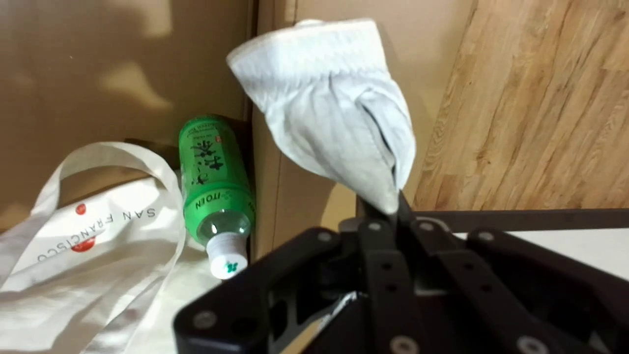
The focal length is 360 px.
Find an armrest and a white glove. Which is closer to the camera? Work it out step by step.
Armrest: at (307, 201), depth ≈ 23.3 cm
White glove: at (334, 113), depth ≈ 14.9 cm
Compare the depths: 14.9 < 23.3
Answer: white glove
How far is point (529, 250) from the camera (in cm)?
11.2
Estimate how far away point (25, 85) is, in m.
0.366
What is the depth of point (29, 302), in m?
0.315
